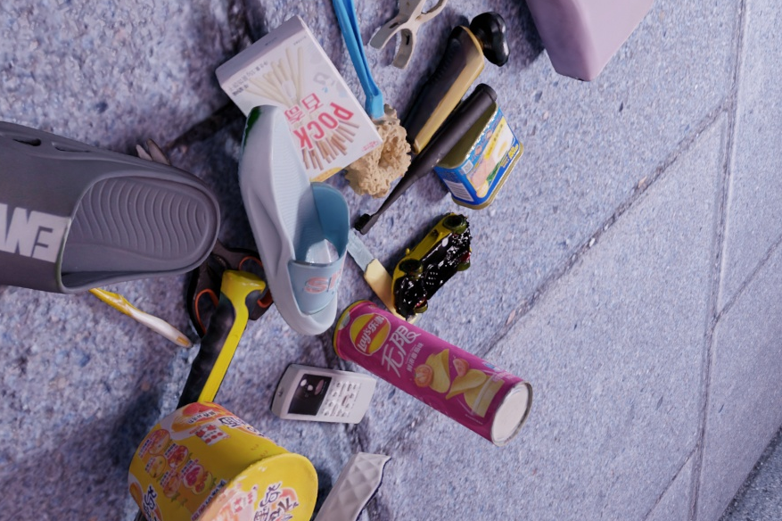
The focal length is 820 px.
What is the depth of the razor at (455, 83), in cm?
86.2
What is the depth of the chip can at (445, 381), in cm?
84.8
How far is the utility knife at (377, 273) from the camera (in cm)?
91.5
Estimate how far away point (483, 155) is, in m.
0.90
